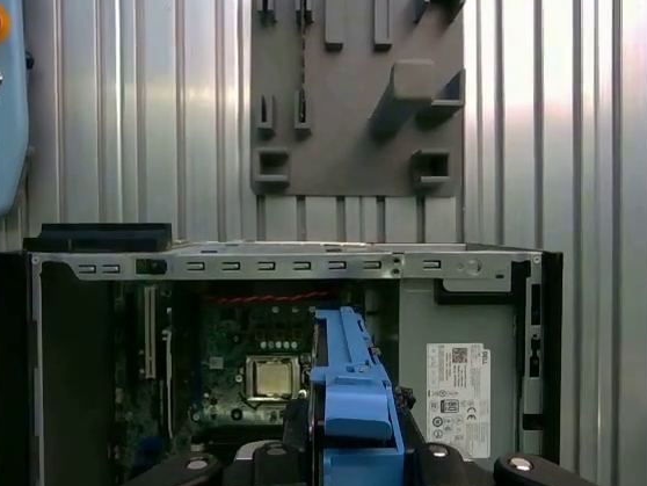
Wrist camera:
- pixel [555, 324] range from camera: 290 millimetres
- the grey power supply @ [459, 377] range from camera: 304 millimetres
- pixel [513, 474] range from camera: 102 millimetres
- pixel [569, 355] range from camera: 463 millimetres
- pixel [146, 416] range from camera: 443 millimetres
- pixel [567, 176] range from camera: 457 millimetres
